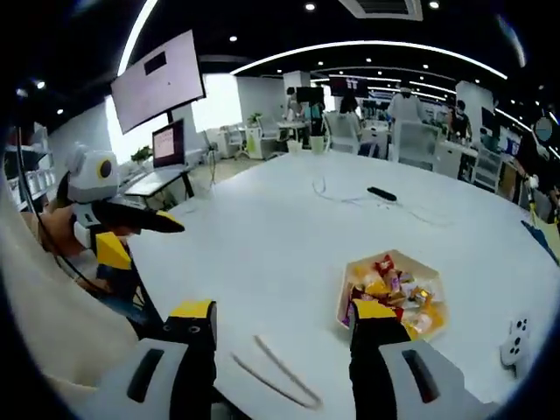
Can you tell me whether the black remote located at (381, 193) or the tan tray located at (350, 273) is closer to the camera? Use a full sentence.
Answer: Between the tan tray located at (350, 273) and the black remote located at (381, 193), the nearer to the camera turns out to be the tan tray.
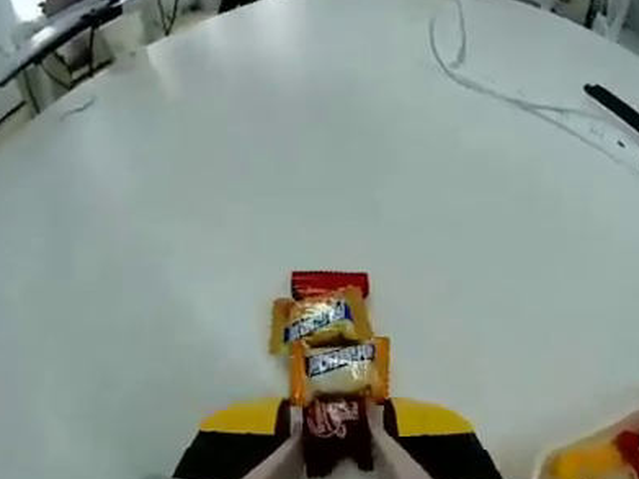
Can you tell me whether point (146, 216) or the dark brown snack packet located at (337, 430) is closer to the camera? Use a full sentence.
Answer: Between the dark brown snack packet located at (337, 430) and point (146, 216), the nearer to the camera turns out to be the dark brown snack packet located at (337, 430).
